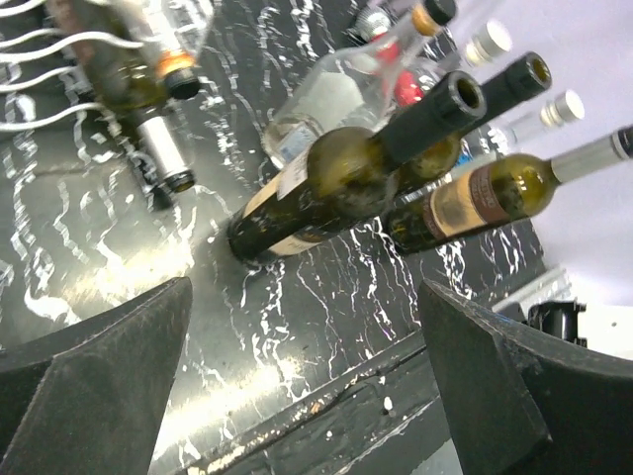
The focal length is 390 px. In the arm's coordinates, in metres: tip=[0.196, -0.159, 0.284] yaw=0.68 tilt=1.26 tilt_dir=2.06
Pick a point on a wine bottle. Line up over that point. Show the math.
Wine bottle: at (346, 89)
Spot straight below the gripper: (161, 338)
Error right in the image ≈ 0.111 m
Error up in the image ≈ 0.226 m
Image right, in the arm's axes = (cos(yaw), sin(yaw)) = (cos(0.68), sin(0.68)) = (0.778, 0.629)
Image up, in the arm's axes = (-sin(yaw), cos(yaw)) = (-0.629, 0.778)
Move = error right × image right + error up × image up = 0.111 × (0.778, 0.629) + 0.226 × (-0.629, 0.778) = (-0.056, 0.246) m
Goal = tip + move = (0.196, -0.159) + (-0.056, 0.246) = (0.140, 0.087) m
Distance to move = √((-0.056)² + 0.246²) = 0.252 m
Lined up to begin with (within 0.02 m)? 0.252 ≥ 0.02, so no
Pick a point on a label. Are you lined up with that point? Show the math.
Label: at (462, 205)
Spot straight below the gripper: (161, 338)
Error right in the image ≈ 0.283 m
Error up in the image ≈ 0.152 m
Image right, in the arm's axes = (cos(yaw), sin(yaw)) = (cos(0.68), sin(0.68)) = (0.778, 0.629)
Image up, in the arm's axes = (-sin(yaw), cos(yaw)) = (-0.629, 0.778)
Move = error right × image right + error up × image up = 0.283 × (0.778, 0.629) + 0.152 × (-0.629, 0.778) = (0.125, 0.296) m
Goal = tip + move = (0.196, -0.159) + (0.125, 0.296) = (0.321, 0.137) m
Distance to move = √(0.125² + 0.296²) = 0.321 m
Lined up (within 0.02 m)? 0.321 ≥ 0.02, so no
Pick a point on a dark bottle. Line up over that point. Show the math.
Dark bottle: at (526, 78)
Spot straight below the gripper: (161, 338)
Error right in the image ≈ 0.156 m
Error up in the image ≈ 0.154 m
Image right, in the arm's axes = (cos(yaw), sin(yaw)) = (cos(0.68), sin(0.68)) = (0.778, 0.629)
Image up, in the arm's axes = (-sin(yaw), cos(yaw)) = (-0.629, 0.778)
Move = error right × image right + error up × image up = 0.156 × (0.778, 0.629) + 0.154 × (-0.629, 0.778) = (0.025, 0.218) m
Goal = tip + move = (0.196, -0.159) + (0.025, 0.218) = (0.221, 0.059) m
Distance to move = √(0.025² + 0.218²) = 0.219 m
Lined up to begin with (within 0.02 m)? 0.219 ≥ 0.02, so no
